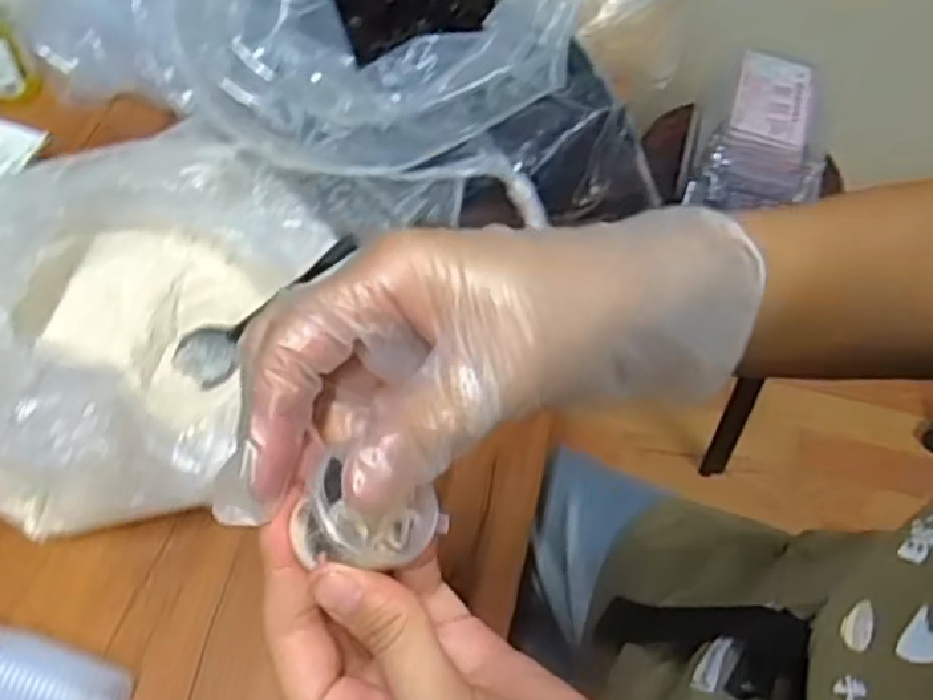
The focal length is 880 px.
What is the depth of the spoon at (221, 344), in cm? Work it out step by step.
Opposite edges: (172, 361), (357, 247)
True span across the view ≈ 12.9 cm
Apparent span = √((357 − 172)² + (361 − 247)²) = 217 px
Depth = focal length × true span ÷ apparent span = 880 × 12.9 ÷ 217 = 52.3 cm
